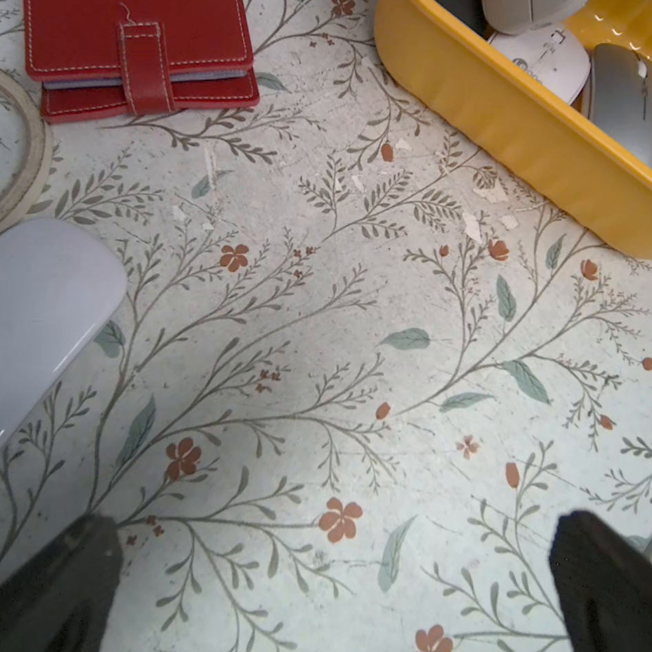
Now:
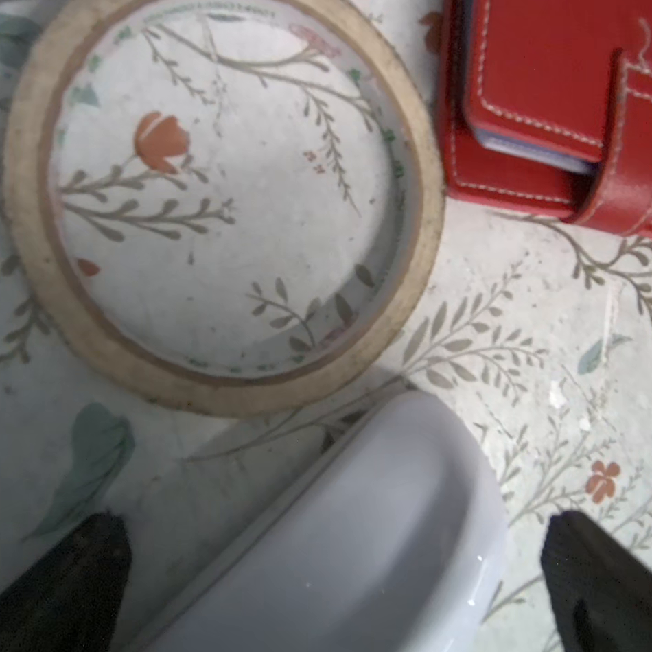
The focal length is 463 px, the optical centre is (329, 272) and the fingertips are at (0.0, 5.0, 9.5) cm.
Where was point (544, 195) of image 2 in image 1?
[104, 104]
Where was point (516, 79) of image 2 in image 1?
[53, 54]
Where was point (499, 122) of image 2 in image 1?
[47, 74]
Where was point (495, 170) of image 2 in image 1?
[68, 101]
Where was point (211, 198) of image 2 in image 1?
out of view
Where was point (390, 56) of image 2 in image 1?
out of view
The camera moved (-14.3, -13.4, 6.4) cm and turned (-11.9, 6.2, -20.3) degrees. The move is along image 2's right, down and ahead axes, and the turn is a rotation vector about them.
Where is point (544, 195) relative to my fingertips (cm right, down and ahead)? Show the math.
Same point in image 1: (104, 104)
Lens distortion: small
Without the rotation = (104, 104) rotated by (11.9, -6.2, 20.3) degrees = (112, -123)
Parallax in x = 112 − 544 = -432 px
Pixels from centre = 112 − 329 = -217 px
Depth = (focal length × move right − pixels from centre × move ahead) ÷ parallax = (463 × (-14.3) − (-217) × 6.4) ÷ (-432) = (-6620.9 − (-1388.8)) ÷ (-432) = -5232.1 ÷ (-432) = 12.1 cm
Right of the camera = (x − centre x) × depth ÷ focal length = (544 − 329) × 12.1 ÷ 463 = 5.6 cm
Down from the camera = (y − centre y) × depth ÷ focal length = (195 − 272) × 12.1 ÷ 463 = -2.0 cm
Offset = (right, down, depth) − fingertips = (5.6, -2.0, 12.1) − (0.0, 5.0, 9.5) = (5.6, -7.0, 2.6) cm
If I closed now, would that point be between the fingertips? no
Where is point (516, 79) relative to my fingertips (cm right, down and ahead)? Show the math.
Same point in image 1: (53, 54)
Lens distortion: small
Without the rotation = (53, 54) rotated by (11.9, -6.2, 20.3) degrees = (65, -218)
Parallax in x = 65 − 516 = -451 px
Pixels from centre = 65 − 329 = -264 px
Depth = (focal length × move right − pixels from centre × move ahead) ÷ parallax = (463 × (-14.3) − (-264) × 6.4) ÷ (-451) = (-6620.9 − (-1689.6)) ÷ (-451) = -4931.3 ÷ (-451) = 10.9 cm
Right of the camera ≈ 4.4 cm
Down from the camera ≈ -4.3 cm
Offset = (right, down, depth) − fingertips = (4.4, -4.3, 10.9) − (0.0, 5.0, 9.5) = (4.4, -9.3, 1.4) cm
If I closed now, would that point be between the fingertips? no
